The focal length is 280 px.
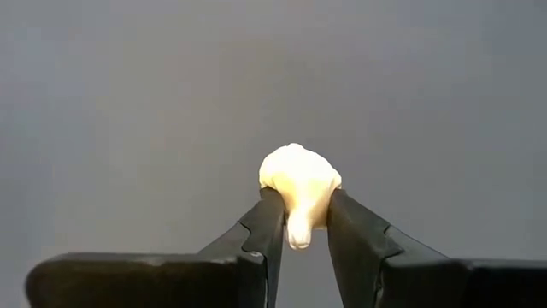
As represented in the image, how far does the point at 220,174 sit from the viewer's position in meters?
0.18

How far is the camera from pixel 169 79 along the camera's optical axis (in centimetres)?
18.0

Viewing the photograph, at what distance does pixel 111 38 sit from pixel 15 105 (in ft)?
0.25

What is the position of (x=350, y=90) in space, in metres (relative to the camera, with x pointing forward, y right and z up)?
(0.182, 0.049, 0.044)

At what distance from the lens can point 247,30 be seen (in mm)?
180

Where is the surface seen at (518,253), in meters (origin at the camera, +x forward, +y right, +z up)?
(0.188, 0.166, -0.066)

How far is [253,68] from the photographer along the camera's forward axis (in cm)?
18.1

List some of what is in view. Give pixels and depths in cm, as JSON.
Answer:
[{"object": "garlic bulb", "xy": [297, 181], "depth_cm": 9.8}]

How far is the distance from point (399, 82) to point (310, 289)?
150 millimetres

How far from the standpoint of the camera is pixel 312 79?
0.18 metres

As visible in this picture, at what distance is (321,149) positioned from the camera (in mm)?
183

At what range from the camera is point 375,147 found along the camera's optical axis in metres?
0.18

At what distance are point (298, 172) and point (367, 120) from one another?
0.337ft

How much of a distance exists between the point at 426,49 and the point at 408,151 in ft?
0.23

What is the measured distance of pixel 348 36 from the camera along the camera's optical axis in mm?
181
